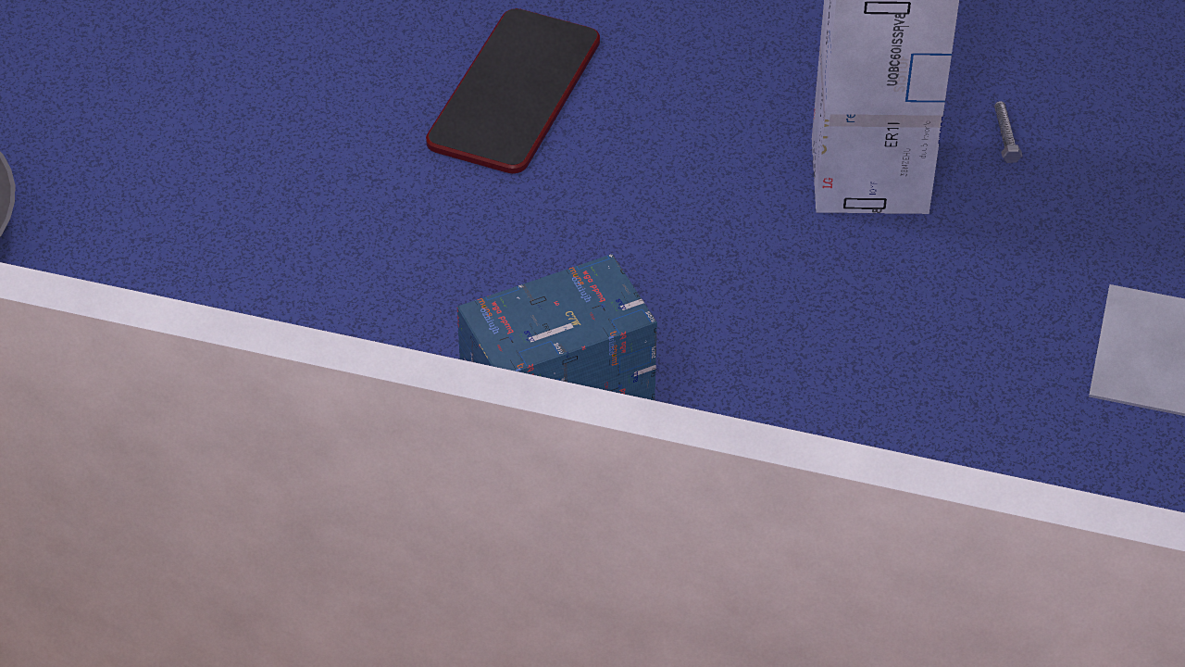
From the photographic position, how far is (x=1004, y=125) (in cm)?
179.2

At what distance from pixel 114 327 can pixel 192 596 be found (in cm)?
19.6

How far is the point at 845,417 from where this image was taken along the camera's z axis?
1.626 m

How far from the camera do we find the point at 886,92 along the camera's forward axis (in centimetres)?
166.4

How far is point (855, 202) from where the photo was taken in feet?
5.705

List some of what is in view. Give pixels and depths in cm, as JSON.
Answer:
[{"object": "bolt", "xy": [1006, 134], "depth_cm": 178.5}]

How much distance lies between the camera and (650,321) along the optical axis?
1.457 meters

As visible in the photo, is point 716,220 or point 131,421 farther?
point 716,220

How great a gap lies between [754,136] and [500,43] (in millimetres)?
200

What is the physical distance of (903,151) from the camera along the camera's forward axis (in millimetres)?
1703

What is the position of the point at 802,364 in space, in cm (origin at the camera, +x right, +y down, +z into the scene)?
(13.5, 2.0, 165.6)

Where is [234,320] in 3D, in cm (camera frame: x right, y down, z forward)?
(-15.8, -0.6, 113.5)

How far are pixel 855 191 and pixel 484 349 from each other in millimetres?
388

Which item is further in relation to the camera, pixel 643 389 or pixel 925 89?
pixel 925 89

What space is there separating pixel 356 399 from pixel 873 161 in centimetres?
66.6

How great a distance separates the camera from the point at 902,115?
167.9 cm

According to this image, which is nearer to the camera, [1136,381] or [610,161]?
[1136,381]

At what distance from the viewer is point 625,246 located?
172.6 cm
